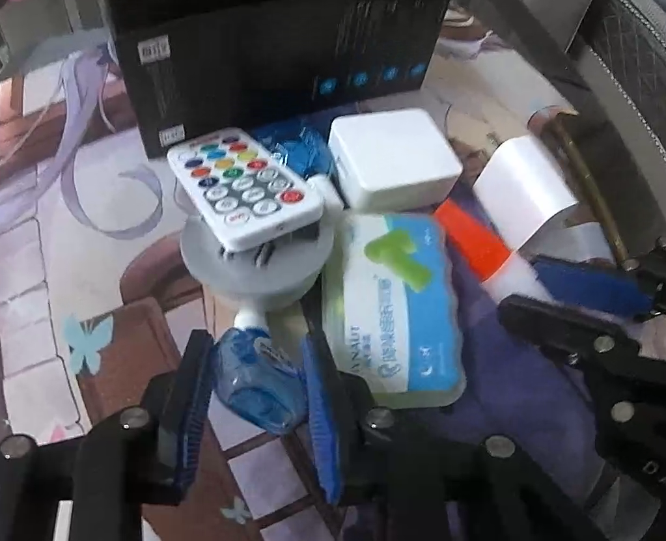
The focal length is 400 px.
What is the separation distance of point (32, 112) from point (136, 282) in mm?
152

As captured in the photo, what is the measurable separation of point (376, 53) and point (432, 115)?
0.06m

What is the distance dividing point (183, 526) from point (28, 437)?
82 millimetres

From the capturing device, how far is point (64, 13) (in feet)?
0.83

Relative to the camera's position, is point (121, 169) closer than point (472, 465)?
No

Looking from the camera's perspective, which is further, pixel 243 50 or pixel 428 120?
pixel 428 120

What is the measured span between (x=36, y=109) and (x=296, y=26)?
176mm

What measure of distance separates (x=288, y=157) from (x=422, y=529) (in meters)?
0.17

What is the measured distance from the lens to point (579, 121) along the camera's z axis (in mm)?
246

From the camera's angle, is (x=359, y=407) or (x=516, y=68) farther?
(x=516, y=68)

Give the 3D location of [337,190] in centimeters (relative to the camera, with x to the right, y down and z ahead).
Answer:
(0.3, -3.7, 18.5)

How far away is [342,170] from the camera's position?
182 millimetres

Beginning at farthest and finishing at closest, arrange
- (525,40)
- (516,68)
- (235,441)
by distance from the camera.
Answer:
(525,40) > (516,68) > (235,441)

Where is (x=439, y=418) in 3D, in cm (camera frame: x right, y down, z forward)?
(4.5, 6.0, 15.3)

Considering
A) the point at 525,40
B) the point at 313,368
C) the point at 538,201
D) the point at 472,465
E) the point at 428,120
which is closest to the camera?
the point at 472,465

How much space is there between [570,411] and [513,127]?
181 millimetres

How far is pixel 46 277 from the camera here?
5.77 inches

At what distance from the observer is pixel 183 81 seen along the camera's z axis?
5.97 inches

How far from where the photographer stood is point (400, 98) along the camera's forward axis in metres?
0.23

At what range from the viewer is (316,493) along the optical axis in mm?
133

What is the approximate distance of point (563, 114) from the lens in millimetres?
245

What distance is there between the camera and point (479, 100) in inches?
9.81

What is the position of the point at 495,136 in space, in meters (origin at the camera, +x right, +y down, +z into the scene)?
(0.108, -0.083, 0.234)
